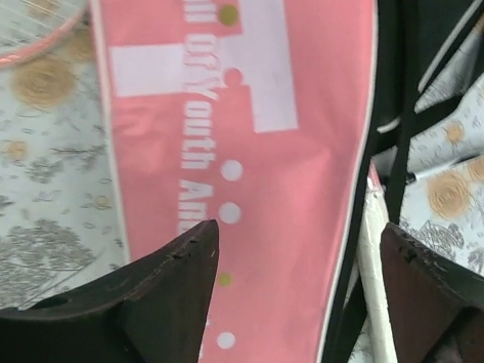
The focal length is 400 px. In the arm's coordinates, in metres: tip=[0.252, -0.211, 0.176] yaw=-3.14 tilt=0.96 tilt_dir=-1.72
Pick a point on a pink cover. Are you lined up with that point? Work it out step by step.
Pink cover: pixel (235, 34)
Where the gripper would land if lowered straight down: (265, 222)
Gap right in the picture: about -0.021 m
Gap up in the picture: about 0.110 m
Picture right, in the arm's axes = (cos(yaw), sin(yaw)) = (cos(-3.14), sin(-3.14)) = (-1.000, -0.002)
Picture up, in the arm's axes = (-sin(yaw), cos(yaw)) = (0.002, -1.000)
Move = gap right * picture right + gap up * picture up = -0.021 * (-1.000, -0.002) + 0.110 * (0.002, -1.000) = (0.021, -0.110) m
New position = tip + move = (0.252, -0.211) + (0.021, -0.110) = (0.273, -0.321) m
Distance to move = sqrt(0.021^2 + (-0.110)^2) = 0.112 m
Lined up (within 0.02 m)? 0.112 >= 0.02, so no
